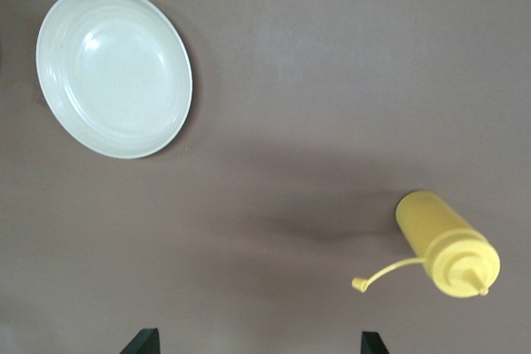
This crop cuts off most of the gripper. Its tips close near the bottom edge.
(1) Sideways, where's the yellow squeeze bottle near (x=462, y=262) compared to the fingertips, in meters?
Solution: 0.174 meters right
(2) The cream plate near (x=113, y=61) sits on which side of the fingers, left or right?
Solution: left
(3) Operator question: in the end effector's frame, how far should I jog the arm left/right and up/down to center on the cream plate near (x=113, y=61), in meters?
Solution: 0.208 meters left, then 0.222 meters up
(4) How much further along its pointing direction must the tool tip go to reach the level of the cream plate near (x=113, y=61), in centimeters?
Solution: approximately 30.2 centimeters
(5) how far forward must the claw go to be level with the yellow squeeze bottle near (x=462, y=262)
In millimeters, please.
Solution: approximately 147 millimeters
